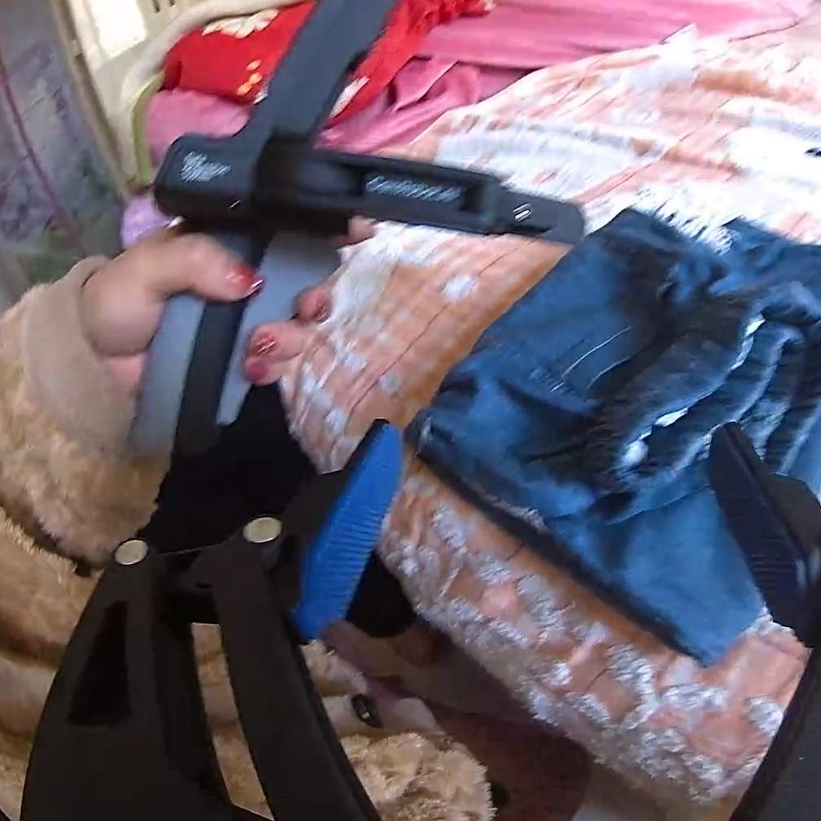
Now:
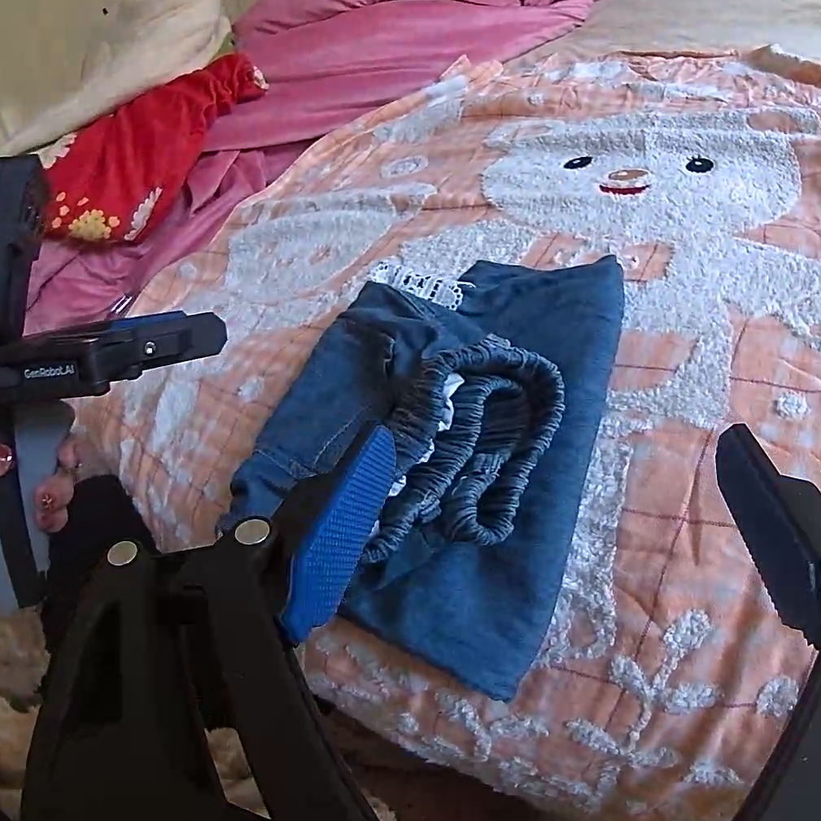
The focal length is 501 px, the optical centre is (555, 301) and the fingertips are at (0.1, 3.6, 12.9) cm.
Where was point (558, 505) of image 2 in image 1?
[813, 470]
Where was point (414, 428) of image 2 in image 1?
[713, 357]
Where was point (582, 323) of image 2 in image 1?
out of view
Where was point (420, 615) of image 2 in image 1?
[647, 560]
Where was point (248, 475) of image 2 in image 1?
[481, 371]
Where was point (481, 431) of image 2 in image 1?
[770, 377]
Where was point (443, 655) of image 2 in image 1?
[664, 606]
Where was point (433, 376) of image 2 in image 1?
[743, 308]
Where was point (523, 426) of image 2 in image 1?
[793, 385]
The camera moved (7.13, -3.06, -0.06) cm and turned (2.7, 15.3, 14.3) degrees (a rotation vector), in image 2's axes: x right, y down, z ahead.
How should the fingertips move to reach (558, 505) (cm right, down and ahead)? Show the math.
In image 1: (813, 470)
Lens distortion: too large to triangulate
Estimated depth ≈ 20.9 cm
Right of the camera ≈ 0.2 cm
Down from the camera ≈ 9.0 cm
Offset = (right, down, depth) − fingertips = (0.2, 9.0, 20.9) − (0.1, 3.6, 12.9) = (0.1, 5.4, 8.0) cm
Would closing now pinch that exact spot? no
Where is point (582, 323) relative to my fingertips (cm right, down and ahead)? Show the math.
In image 1: out of view, so can't triangulate
Estimated depth ≈ 26.4 cm
Right of the camera = (x − centre x) × depth / focal length = (582 − 555) × 26.4 / 501 = 1.4 cm
Down from the camera = (y − centre y) × depth / focal length = (323 − 301) × 26.4 / 501 = 1.2 cm
Offset = (right, down, depth) − fingertips = (1.4, 1.2, 26.4) − (0.1, 3.6, 12.9) = (1.3, -2.4, 13.5) cm
Would closing now pinch that exact spot? no
